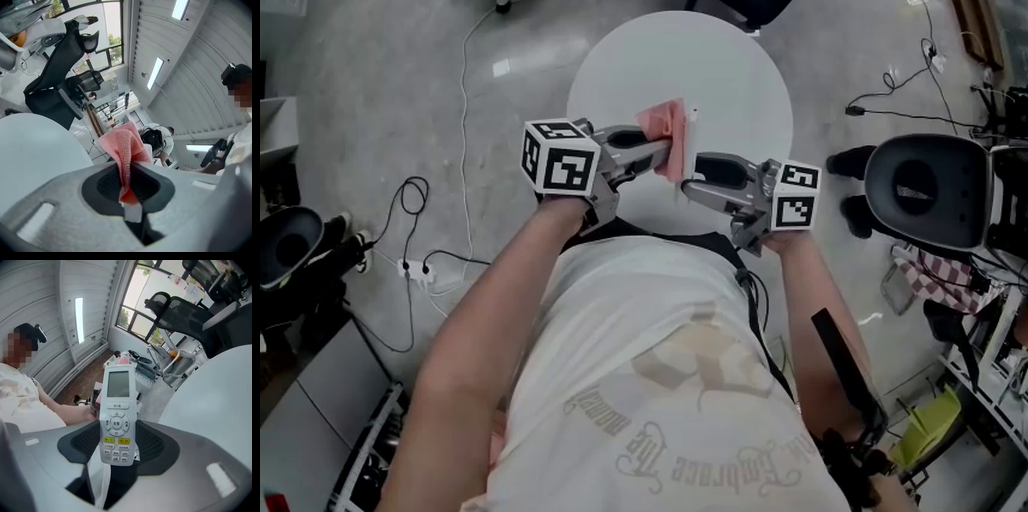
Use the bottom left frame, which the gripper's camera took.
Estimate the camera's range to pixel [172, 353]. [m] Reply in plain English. Along the camera's viewing axis, pixel [172, 353] is 0.79 m out.
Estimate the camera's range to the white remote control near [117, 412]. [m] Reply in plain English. Along the camera's viewing axis, the white remote control near [117, 412] is 0.09 m out.
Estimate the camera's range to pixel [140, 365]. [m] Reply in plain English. Along the camera's viewing axis, pixel [140, 365] is 2.37 m out.
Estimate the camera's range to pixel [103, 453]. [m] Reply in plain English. Along the camera's viewing axis, pixel [103, 453] is 0.08 m out.
